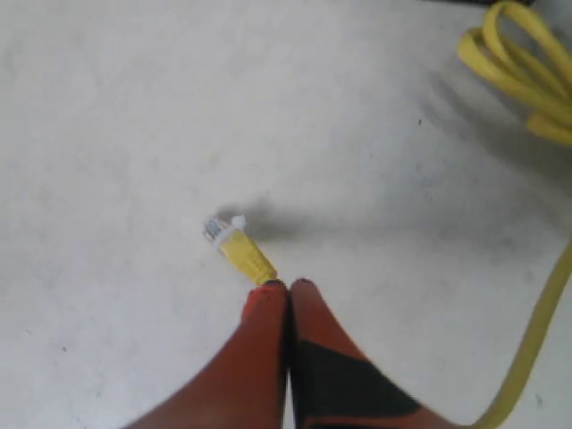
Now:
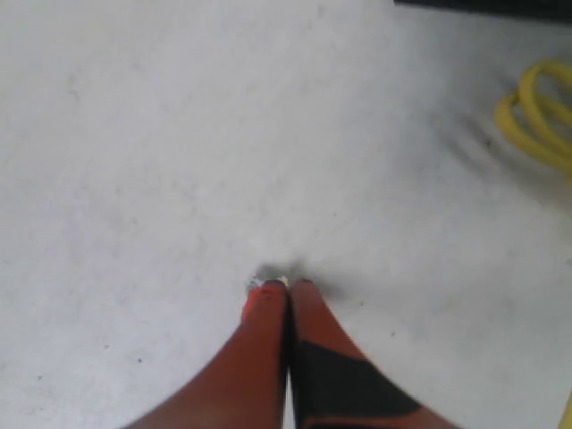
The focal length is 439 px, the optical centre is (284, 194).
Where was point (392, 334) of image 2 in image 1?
hidden
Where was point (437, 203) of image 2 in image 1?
[368, 179]
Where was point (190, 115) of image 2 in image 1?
[123, 92]
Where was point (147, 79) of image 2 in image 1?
[82, 56]
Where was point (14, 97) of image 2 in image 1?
out of view
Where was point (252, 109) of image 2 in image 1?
[185, 86]
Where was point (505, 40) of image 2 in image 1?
[431, 20]
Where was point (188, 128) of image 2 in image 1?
[120, 104]
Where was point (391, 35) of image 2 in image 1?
[322, 15]
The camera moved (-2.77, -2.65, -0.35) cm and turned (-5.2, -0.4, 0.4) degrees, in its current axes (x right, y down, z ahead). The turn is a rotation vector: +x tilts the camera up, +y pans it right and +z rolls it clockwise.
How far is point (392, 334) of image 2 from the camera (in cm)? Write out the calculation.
Same point in image 1: hidden, so can't triangulate
Estimated depth ≈ 18.6 cm
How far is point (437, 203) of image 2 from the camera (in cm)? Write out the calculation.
Same point in image 1: (368, 179)
Lens distortion: small
Corrected for the turn = (368, 179) rotated by (5.2, 0.4, -0.4) degrees = (372, 138)
Shift in x = 372 − 437 = -65 px
Pixels from centre = 372 − 284 = 88 px
Depth = (focal length × move right − pixels from centre × move ahead) ÷ shift = (439 × (-2.77) − 88 × (-0.35)) ÷ (-65) = (-1216.03 − (-30.8)) ÷ (-65) = -1185.23 ÷ (-65) = 18.2 cm
